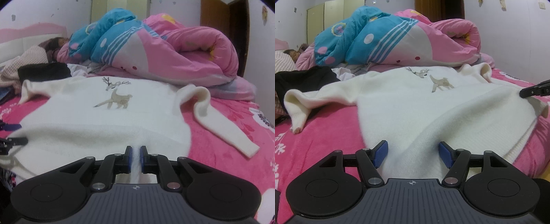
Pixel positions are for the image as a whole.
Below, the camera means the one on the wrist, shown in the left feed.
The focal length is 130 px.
Between the spot at (127, 94) and the person at (57, 45), what's closest to the camera?
The spot at (127, 94)
i need the depth for the spot at (236, 96)
Roughly is fine.
~49 centimeters
farther from camera: the spot at (192, 119) than the spot at (90, 35)? Yes or no?
No
Which sits further from the lens, the spot at (68, 160) or the spot at (117, 160)?
The spot at (68, 160)
Find the distance between the spot at (172, 114) and the camera. Roughly is fine.
~32 centimeters
